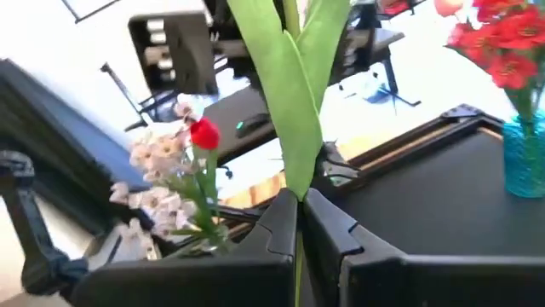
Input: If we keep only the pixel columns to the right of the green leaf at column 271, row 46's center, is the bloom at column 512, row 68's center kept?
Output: yes
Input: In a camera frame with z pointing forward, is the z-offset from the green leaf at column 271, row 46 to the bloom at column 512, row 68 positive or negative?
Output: positive
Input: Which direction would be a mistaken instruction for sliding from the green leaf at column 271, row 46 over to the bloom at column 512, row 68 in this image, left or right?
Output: left
